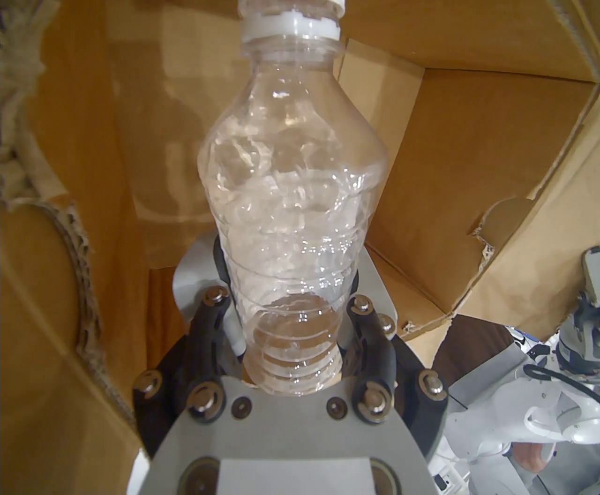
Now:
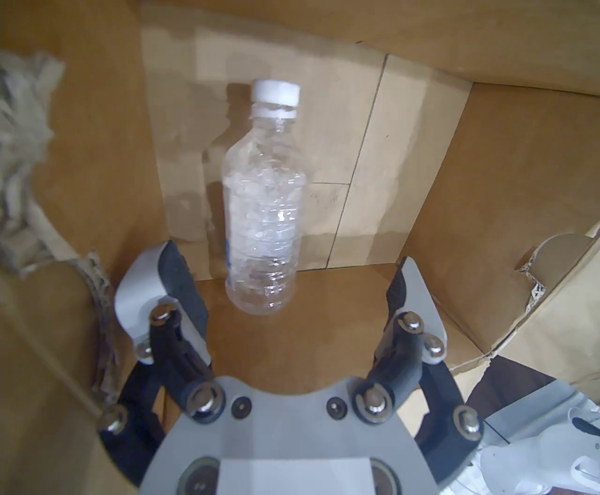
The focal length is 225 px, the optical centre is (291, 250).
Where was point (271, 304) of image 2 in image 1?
moved
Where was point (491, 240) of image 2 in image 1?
[445, 210]
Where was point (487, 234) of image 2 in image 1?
[442, 205]
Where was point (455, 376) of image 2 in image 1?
[422, 334]
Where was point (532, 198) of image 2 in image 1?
[479, 170]
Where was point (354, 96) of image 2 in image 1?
hidden
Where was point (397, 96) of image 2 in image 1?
[358, 79]
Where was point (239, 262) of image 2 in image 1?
moved
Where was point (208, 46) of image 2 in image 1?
[176, 18]
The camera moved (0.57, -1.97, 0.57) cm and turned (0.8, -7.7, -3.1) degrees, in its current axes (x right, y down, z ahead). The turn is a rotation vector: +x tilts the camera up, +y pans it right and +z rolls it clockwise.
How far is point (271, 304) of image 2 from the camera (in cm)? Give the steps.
In image 1: it moved, so can't triangulate
Estimated depth ≈ 20.3 cm
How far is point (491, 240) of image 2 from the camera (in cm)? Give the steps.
In image 1: (445, 210)
Lens distortion: too large to triangulate
Estimated depth ≈ 20.6 cm
